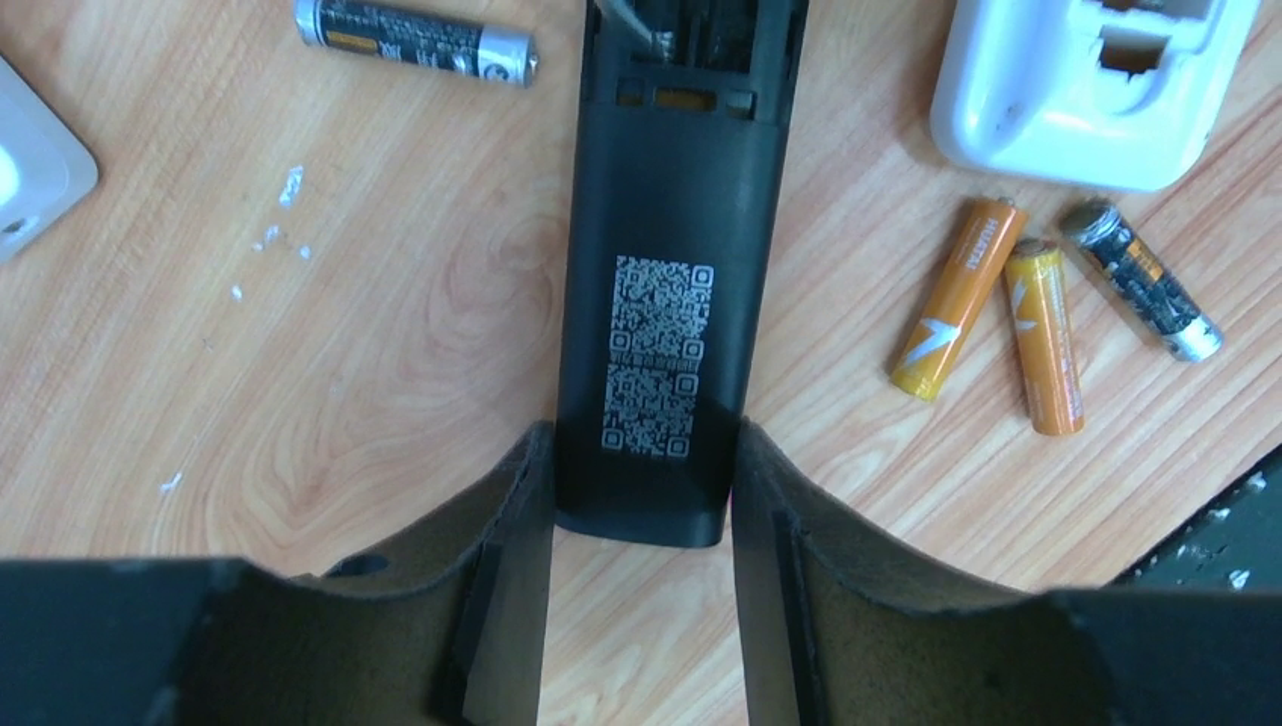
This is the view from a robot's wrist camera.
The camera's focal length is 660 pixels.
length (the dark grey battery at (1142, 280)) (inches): 1.7
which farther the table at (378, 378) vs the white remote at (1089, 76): table
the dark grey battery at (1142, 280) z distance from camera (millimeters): 133
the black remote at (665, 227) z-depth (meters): 0.123
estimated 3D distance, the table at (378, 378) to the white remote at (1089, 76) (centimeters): 15.0
